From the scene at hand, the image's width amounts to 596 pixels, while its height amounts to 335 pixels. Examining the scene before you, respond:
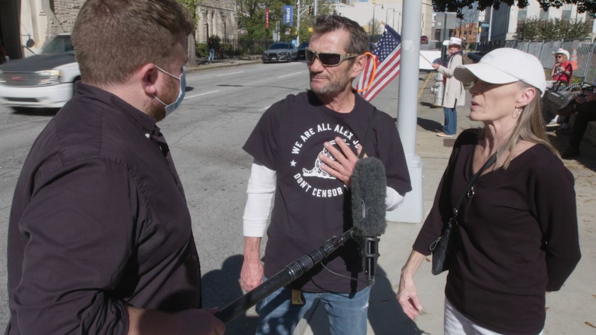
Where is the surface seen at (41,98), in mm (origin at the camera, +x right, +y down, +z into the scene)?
(-5772, -1560, 11321)

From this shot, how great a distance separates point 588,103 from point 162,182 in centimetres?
900

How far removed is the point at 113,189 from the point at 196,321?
448 millimetres

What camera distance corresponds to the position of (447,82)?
32.6ft

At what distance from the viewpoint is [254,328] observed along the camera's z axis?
3.58 metres

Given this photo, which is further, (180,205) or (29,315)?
(180,205)

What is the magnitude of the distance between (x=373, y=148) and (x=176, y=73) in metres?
1.18

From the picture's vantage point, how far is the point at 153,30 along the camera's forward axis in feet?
4.70

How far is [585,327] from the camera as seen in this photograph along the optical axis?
3.55m

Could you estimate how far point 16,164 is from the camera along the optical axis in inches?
292

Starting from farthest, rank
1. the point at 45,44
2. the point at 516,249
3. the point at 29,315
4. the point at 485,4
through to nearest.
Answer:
the point at 485,4 → the point at 45,44 → the point at 516,249 → the point at 29,315

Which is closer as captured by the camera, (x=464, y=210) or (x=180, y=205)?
(x=180, y=205)

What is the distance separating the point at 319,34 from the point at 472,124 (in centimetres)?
987

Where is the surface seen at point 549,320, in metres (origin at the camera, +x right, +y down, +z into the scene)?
(1.80, 1.10, 3.65)

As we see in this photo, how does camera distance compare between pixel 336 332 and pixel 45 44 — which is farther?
pixel 45 44

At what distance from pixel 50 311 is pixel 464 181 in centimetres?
176

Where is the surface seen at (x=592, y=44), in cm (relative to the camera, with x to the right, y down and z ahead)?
(776, -324, 1344)

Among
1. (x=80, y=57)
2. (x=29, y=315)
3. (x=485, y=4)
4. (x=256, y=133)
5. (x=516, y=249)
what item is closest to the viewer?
(x=29, y=315)

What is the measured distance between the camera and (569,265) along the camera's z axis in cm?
205

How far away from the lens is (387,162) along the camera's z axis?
2.50 metres

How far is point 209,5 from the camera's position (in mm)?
47065

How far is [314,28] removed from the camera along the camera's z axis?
8.56 feet

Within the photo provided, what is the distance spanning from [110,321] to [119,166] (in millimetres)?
393
